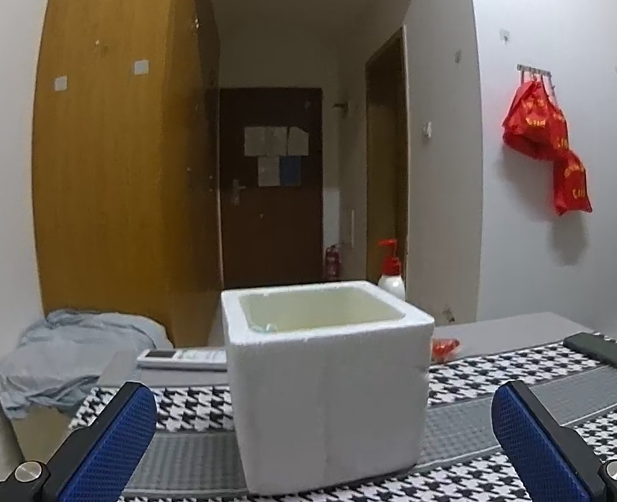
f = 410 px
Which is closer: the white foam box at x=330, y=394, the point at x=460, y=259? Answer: The white foam box at x=330, y=394.
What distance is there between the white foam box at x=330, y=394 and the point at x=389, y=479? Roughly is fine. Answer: 12cm.
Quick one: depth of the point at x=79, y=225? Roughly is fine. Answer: 145cm.
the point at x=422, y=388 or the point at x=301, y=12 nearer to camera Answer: The point at x=422, y=388.
